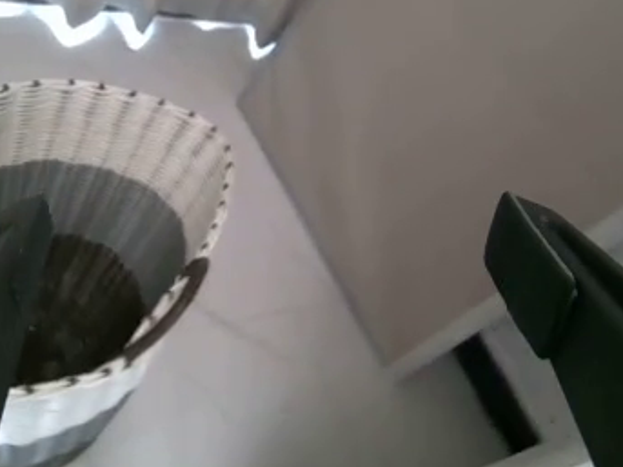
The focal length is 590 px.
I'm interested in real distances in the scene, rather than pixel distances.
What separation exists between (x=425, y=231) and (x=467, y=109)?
248 mm

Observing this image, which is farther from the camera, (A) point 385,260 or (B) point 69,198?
(A) point 385,260

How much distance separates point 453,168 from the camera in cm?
116.5

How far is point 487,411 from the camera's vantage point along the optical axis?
1344 mm

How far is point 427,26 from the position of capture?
46.62 inches

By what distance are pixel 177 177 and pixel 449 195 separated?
57.5 cm

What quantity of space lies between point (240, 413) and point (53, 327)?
37.2cm

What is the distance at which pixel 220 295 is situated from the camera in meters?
1.195

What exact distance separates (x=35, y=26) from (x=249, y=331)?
904mm

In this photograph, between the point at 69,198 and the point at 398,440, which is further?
the point at 398,440

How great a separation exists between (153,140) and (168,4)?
3.219 ft

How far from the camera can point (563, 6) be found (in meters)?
1.001

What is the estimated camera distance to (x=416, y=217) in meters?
1.228

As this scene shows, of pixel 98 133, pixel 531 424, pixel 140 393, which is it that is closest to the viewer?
pixel 98 133

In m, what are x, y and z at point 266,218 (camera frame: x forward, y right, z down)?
(1.394, -0.113, -0.035)

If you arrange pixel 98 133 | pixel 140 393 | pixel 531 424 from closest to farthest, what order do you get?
1. pixel 98 133
2. pixel 140 393
3. pixel 531 424

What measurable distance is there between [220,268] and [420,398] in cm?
51.6

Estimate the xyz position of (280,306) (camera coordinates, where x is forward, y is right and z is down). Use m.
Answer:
(1.260, -0.071, 0.155)

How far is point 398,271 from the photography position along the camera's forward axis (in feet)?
4.156

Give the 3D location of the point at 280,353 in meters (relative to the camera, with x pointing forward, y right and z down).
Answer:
(1.190, -0.067, 0.242)

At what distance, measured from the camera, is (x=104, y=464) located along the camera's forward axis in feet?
2.914

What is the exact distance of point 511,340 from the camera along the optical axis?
4.154ft

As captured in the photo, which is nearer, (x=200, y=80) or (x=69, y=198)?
(x=69, y=198)
